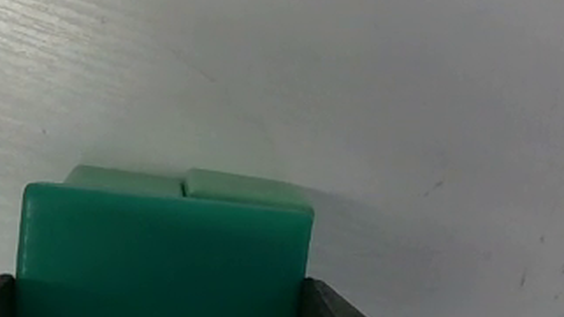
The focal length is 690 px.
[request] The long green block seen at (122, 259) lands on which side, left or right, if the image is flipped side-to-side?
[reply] Right.
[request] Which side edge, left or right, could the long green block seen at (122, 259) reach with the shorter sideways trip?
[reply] Left.
